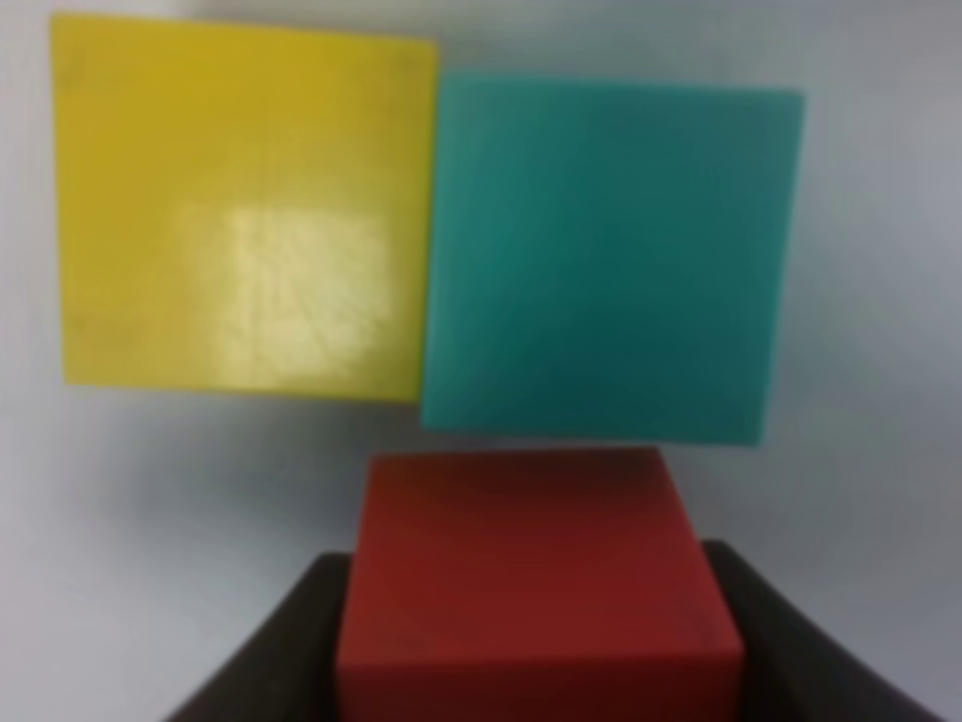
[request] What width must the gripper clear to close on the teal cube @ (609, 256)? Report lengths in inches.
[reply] about 1.4 in
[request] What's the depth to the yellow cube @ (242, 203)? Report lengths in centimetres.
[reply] about 9.6 cm
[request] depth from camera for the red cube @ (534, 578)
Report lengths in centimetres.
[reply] about 10.0 cm
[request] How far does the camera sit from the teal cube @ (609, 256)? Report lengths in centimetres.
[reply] about 9.4 cm
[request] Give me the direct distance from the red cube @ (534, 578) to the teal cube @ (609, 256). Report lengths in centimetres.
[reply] about 3.6 cm
